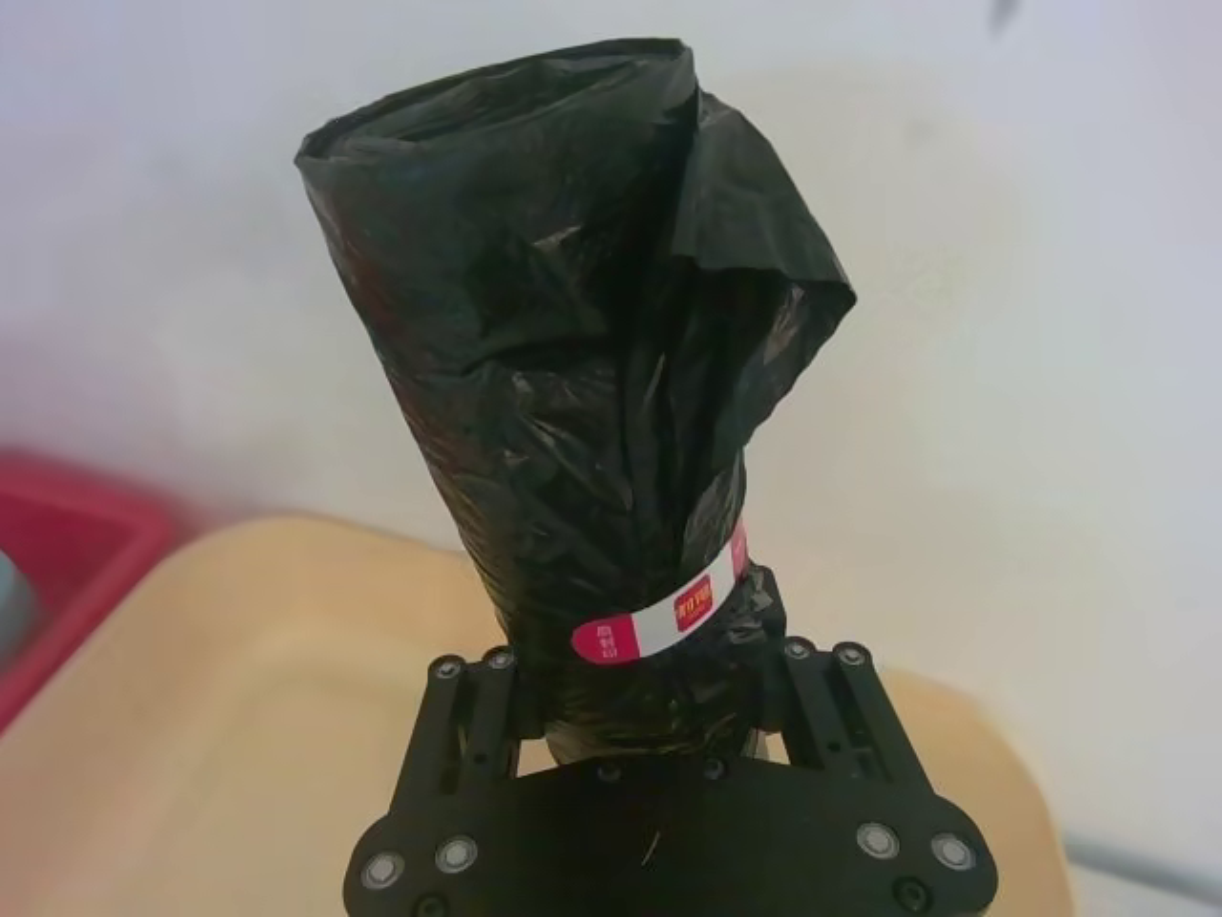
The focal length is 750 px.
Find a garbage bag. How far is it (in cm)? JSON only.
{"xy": [592, 276], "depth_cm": 8.8}
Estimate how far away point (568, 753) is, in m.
0.145
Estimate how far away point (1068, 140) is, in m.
0.168
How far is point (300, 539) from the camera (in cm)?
31.8
